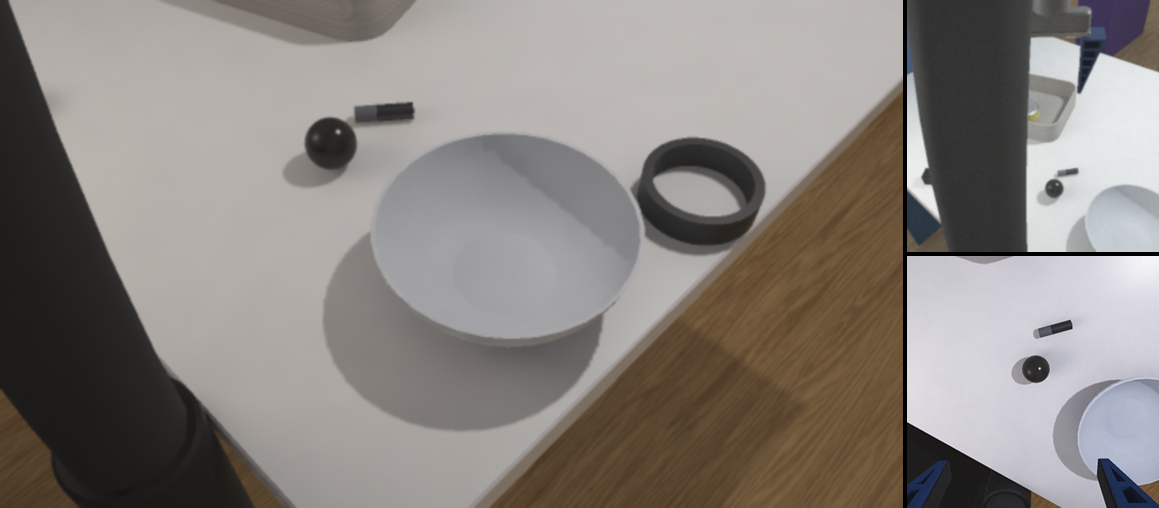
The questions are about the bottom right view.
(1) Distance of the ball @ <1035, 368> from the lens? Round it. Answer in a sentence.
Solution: From where the picture was taken, the ball @ <1035, 368> is about 0.36 m away.
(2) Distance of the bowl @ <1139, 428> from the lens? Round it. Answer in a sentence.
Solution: From where the picture was taken, the bowl @ <1139, 428> is about 0.43 m away.
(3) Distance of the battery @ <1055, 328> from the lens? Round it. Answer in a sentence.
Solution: From where the picture was taken, the battery @ <1055, 328> is about 0.37 m away.
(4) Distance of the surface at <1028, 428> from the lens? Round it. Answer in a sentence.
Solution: From where the picture was taken, the surface at <1028, 428> is about 0.44 m away.
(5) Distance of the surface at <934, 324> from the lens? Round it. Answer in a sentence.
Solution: From where the picture was taken, the surface at <934, 324> is about 0.39 m away.
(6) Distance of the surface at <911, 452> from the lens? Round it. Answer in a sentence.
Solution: From where the picture was taken, the surface at <911, 452> is about 0.81 m away.
